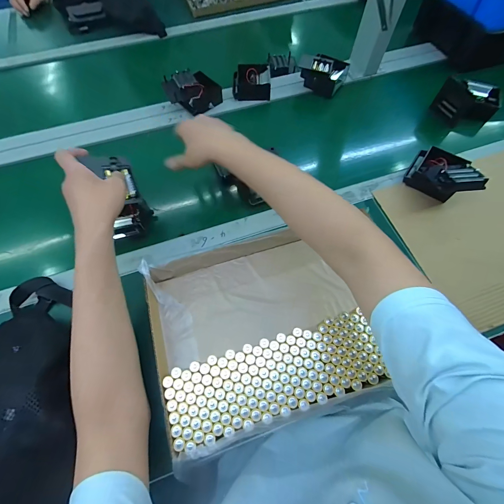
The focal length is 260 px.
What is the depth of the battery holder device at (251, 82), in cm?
66.3
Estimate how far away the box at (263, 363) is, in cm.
39.3
